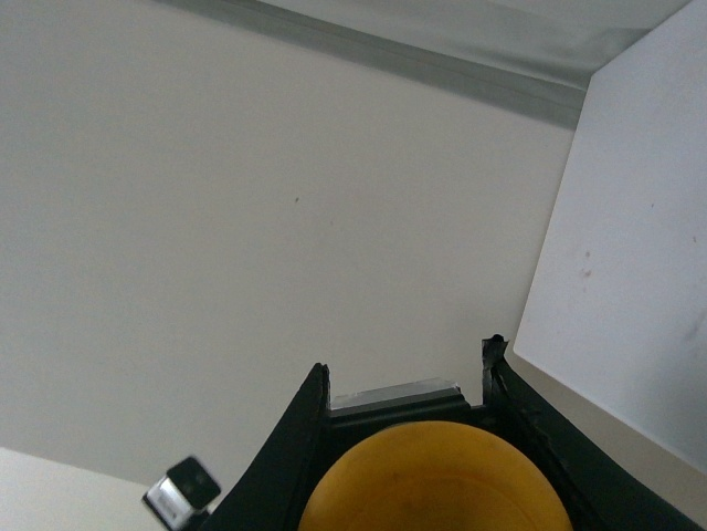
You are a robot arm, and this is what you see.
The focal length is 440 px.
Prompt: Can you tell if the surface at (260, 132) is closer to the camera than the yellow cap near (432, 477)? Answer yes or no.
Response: no

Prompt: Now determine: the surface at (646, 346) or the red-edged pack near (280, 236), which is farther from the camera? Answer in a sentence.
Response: No red-edged pack in view, so I can't say.

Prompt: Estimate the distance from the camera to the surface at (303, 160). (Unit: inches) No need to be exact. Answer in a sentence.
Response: The surface at (303, 160) has a depth from the camera of 27 in.

